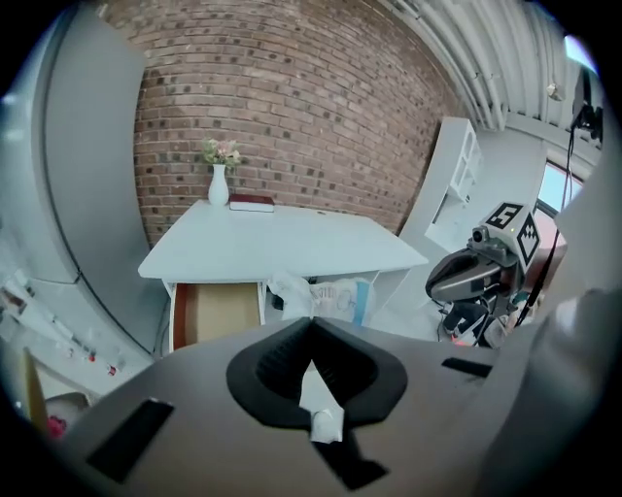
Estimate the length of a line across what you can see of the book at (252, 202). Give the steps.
Actual span ≈ 22.7 cm
Edge pixels: (229, 201), (273, 204)
Apparent span = √((273 - 229)² + (204 - 201)²) = 44 px
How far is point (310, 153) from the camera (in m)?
0.827
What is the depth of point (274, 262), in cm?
44.3
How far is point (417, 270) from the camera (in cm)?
130.5
